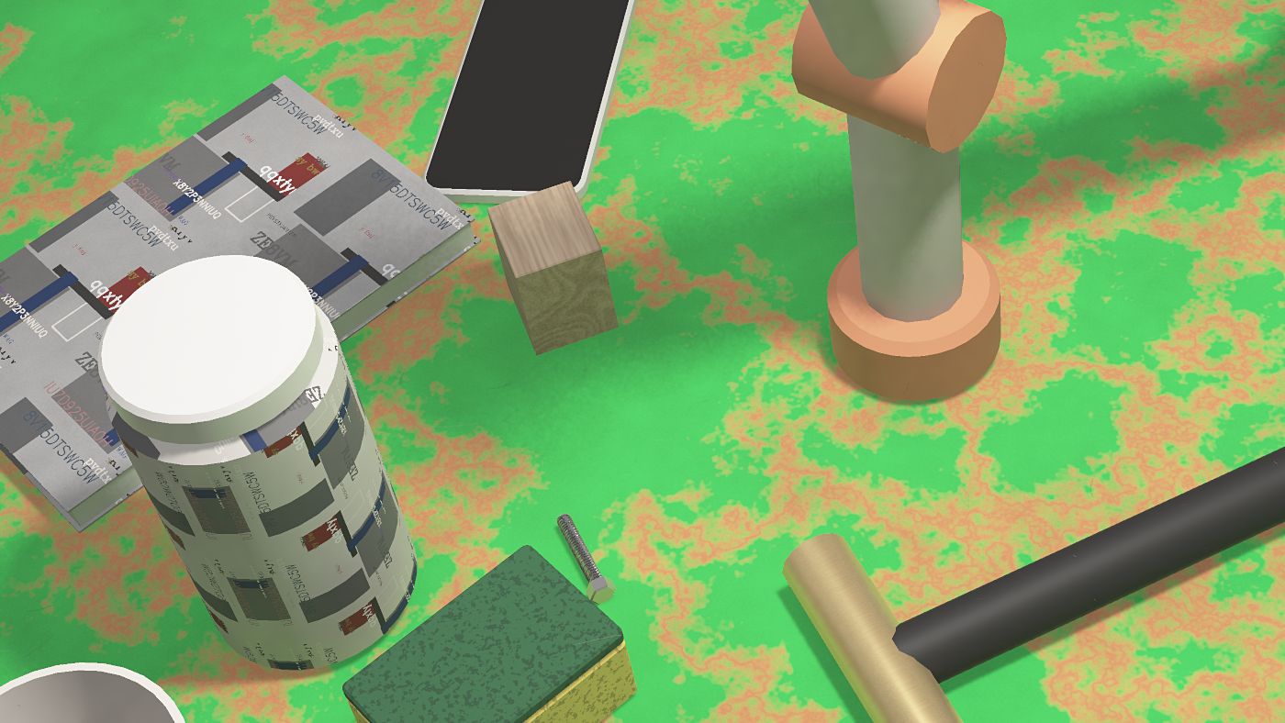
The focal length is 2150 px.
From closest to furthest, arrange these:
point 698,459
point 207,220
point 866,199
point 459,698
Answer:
point 459,698 → point 866,199 → point 698,459 → point 207,220

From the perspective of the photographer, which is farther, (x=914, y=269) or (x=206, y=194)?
(x=206, y=194)

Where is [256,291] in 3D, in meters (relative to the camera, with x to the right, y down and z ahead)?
(-0.131, -0.024, 0.731)

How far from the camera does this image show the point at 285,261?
935mm

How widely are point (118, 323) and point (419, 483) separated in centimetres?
17.2

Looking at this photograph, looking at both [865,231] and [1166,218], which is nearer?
[865,231]

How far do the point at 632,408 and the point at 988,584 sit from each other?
0.18m

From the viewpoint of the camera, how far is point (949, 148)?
757 mm

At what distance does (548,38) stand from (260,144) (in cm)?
14.5

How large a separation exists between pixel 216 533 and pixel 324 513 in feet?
0.12

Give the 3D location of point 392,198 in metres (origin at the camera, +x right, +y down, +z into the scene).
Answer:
(-0.111, -0.072, 0.952)

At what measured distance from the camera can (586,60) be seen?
1004 mm

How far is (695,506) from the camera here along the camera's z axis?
0.84 meters

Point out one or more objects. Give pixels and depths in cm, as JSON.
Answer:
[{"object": "bolt", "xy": [596, 581], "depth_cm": 80.9}, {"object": "book", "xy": [190, 208], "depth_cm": 96.5}]

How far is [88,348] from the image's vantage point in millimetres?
917

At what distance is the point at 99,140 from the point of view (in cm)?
102.7

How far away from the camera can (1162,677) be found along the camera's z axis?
0.76 meters

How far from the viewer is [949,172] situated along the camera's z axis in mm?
786
